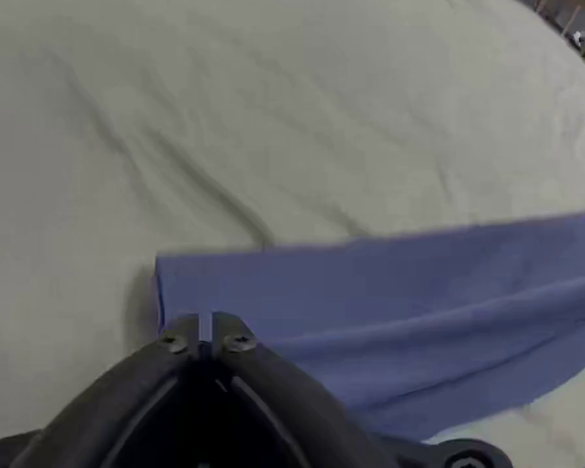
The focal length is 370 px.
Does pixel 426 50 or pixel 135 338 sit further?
pixel 426 50

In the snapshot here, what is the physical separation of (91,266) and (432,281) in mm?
179

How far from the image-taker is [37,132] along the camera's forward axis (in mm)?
187

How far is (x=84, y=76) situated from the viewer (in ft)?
0.740

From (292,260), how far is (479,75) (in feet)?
1.445

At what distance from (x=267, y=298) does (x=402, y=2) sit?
1.889 feet

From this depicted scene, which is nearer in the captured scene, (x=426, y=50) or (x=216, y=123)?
(x=216, y=123)

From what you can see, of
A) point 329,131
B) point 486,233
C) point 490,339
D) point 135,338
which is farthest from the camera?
point 329,131

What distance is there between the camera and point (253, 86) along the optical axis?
0.282 metres

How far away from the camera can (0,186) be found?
16.1cm

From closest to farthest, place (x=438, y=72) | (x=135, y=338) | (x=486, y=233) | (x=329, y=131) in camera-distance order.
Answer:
(x=135, y=338)
(x=486, y=233)
(x=329, y=131)
(x=438, y=72)

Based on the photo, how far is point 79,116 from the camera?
0.674 ft

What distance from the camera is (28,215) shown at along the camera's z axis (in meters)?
0.162

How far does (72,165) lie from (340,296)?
0.538ft

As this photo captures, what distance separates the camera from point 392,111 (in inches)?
12.87

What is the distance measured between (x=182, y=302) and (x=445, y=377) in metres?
0.137

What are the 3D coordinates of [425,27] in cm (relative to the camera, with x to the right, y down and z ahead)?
(21.7, -29.1, 48.9)

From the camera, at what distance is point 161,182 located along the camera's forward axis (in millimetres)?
203

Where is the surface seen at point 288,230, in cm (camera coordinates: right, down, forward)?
(-0.2, -0.2, 21.9)

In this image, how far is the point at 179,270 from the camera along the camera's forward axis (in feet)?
0.522

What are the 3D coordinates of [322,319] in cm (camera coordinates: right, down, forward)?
(1.5, 4.0, 17.4)

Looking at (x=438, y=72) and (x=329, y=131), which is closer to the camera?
(x=329, y=131)

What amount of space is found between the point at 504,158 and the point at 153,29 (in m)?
0.374
